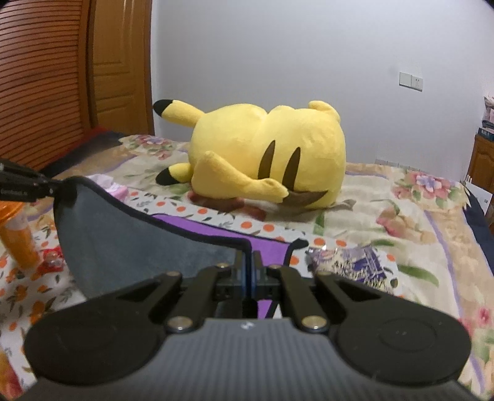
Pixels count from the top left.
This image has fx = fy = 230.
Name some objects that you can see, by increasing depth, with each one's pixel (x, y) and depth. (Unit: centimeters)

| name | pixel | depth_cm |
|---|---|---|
| purple snack bag | [362, 264] | 28.9 |
| pink tissue pack | [120, 192] | 42.1 |
| yellow pikachu plush toy | [286, 155] | 45.6 |
| white wall switch | [416, 82] | 100.6 |
| white wall switch | [405, 79] | 103.4 |
| wooden door | [119, 71] | 132.1 |

